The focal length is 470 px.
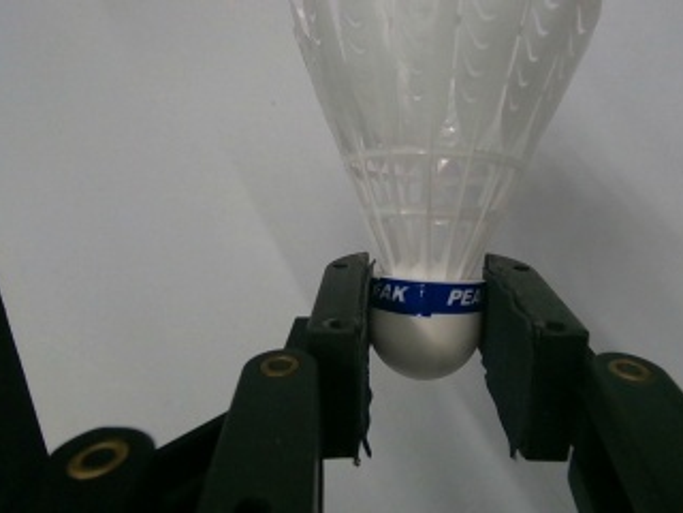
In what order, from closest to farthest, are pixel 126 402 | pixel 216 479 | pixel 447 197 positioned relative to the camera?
pixel 216 479 < pixel 447 197 < pixel 126 402

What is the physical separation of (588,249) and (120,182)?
0.185m

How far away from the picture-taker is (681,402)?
5.7 cm

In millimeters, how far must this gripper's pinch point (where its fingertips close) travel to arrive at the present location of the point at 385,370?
52

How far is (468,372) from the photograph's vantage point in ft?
0.482

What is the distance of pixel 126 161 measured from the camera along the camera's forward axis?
8.04 inches

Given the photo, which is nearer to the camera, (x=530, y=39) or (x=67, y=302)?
(x=530, y=39)

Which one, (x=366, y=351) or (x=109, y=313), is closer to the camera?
(x=366, y=351)

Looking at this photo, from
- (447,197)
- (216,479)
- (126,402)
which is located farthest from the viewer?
(126,402)

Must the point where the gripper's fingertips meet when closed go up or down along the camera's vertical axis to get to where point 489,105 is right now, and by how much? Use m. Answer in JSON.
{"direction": "up", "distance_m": 0.028}

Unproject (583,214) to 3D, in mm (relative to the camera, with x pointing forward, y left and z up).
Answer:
(154, -84, 14)

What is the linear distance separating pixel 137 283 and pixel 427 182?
5.81 inches

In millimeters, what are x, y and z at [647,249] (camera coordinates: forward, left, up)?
(146, -102, 2)

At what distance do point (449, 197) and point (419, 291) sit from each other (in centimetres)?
1.7

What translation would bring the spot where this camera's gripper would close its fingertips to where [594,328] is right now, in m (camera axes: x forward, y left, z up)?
(0.031, -0.063, -0.017)

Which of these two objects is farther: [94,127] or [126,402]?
[94,127]

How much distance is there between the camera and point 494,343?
0.085 m

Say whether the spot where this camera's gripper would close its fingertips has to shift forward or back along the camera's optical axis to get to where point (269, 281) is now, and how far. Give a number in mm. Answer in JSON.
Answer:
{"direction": "forward", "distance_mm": 61}

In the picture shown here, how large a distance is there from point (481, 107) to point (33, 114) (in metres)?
0.230

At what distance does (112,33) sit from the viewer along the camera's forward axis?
9.05 inches

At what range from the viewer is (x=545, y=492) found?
0.131 meters

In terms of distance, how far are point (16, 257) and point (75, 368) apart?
0.059 m

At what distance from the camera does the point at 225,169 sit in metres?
0.192

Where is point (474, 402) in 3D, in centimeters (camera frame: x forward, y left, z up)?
(14.4, -4.2, -4.6)

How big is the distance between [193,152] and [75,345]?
0.285ft

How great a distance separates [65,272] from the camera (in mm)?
194

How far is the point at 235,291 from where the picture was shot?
17.5 cm
